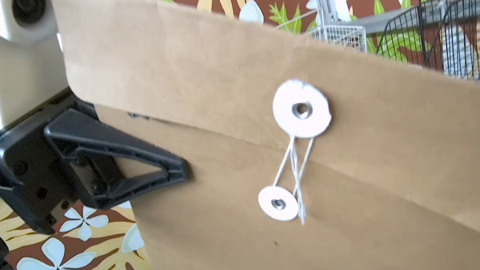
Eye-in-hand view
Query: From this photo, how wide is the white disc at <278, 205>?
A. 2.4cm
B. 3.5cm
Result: A
